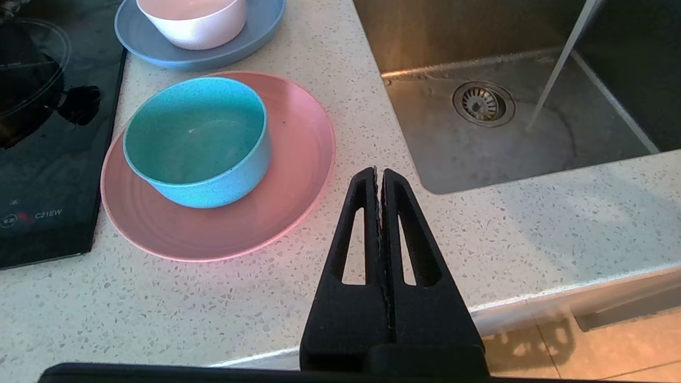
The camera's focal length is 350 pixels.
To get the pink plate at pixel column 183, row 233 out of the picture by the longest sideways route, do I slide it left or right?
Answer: right
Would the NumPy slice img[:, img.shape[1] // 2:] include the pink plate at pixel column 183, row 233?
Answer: no
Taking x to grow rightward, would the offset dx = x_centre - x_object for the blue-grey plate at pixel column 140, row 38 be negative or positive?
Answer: positive
